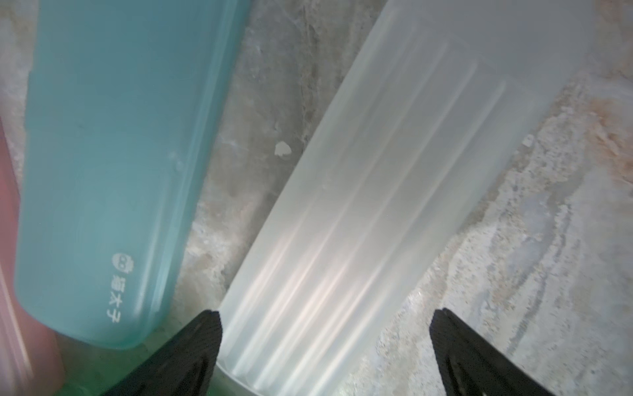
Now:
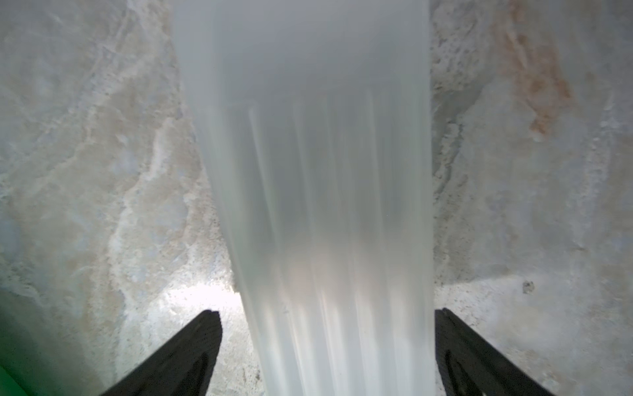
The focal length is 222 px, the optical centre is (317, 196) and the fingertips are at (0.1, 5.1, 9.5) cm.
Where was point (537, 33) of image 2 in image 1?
[624, 129]
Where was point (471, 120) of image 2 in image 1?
[577, 199]
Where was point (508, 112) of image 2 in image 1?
[608, 188]
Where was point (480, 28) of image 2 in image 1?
[576, 136]
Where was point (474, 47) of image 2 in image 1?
[572, 149]
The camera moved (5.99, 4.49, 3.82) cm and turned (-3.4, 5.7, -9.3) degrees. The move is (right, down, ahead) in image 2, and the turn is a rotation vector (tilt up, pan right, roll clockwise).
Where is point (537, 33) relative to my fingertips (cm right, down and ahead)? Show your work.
Match in image 1: (624, 129)
Lens distortion: small
With the camera's turn undone = (624, 129) rotated by (3.4, -5.7, 9.3) degrees = (577, 167)
Disparity in y = 167 - 33 = 134 px
Pixels from centre = 167 - 196 = -29 px
Depth = (focal length × move down - pixels from centre × move ahead) / disparity = (222 × 4.49 - (-29) × 3.82) / 134 = (996.78 - (-110.78)) / 134 = 1107.56 / 134 = 8.3 cm
Right of the camera ≈ 8.3 cm
Down from the camera ≈ -5.7 cm
Offset = (right, down, depth) - fingertips = (8.3, -5.7, 8.3) - (0.1, 5.1, 9.5) = (8.2, -10.8, -1.2) cm
Is that point where the fingertips would close? no
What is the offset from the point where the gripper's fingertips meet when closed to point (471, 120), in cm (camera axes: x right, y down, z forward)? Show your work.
Match in image 1: (577, 199)
Lens distortion: small
With the camera's turn undone = (577, 199) rotated by (3.4, -5.7, 9.3) degrees = (527, 222)
Disparity in y = 222 - 120 = 102 px
Pixels from centre = 222 - 196 = 26 px
Depth = (focal length × move down - pixels from centre × move ahead) / disparity = (222 × 4.49 - 26 × 3.82) / 102 = (996.78 - 99.32) / 102 = 897.46 / 102 = 8.8 cm
Right of the camera ≈ 6.1 cm
Down from the camera ≈ -2.8 cm
Offset = (right, down, depth) - fingertips = (6.1, -2.8, 8.8) - (0.1, 5.1, 9.5) = (6.0, -7.9, -0.7) cm
Is that point where the fingertips would close? no
